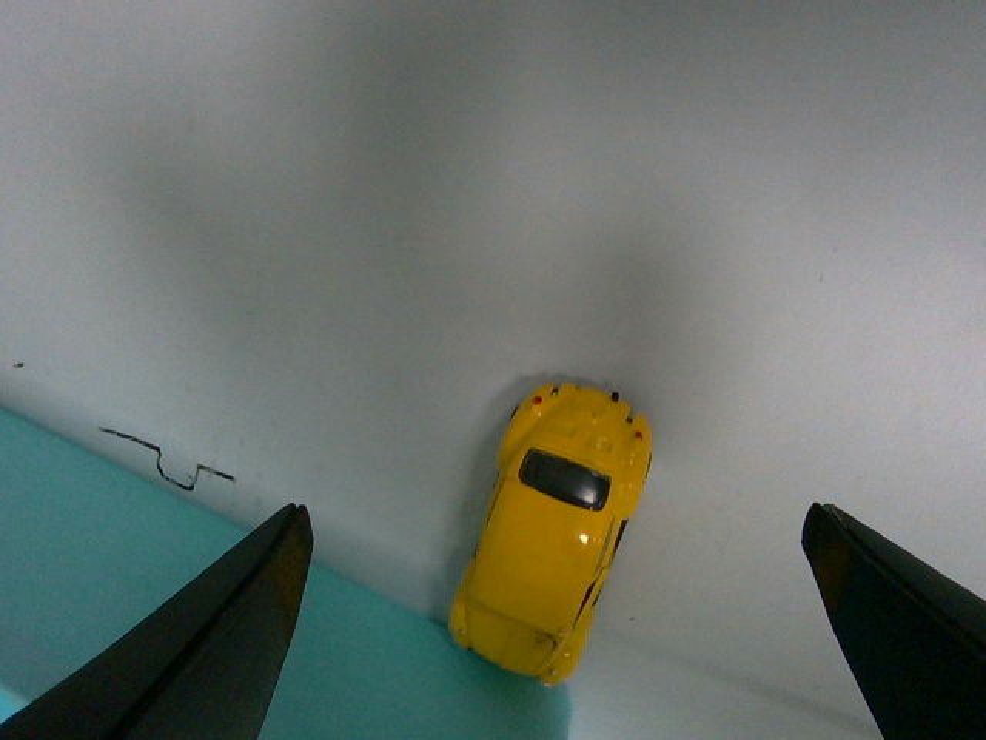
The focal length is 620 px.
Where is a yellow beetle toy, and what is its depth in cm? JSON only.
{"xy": [558, 529], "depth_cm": 16.8}
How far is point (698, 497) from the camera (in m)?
0.193
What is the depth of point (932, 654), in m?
0.074
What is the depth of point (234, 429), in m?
0.243
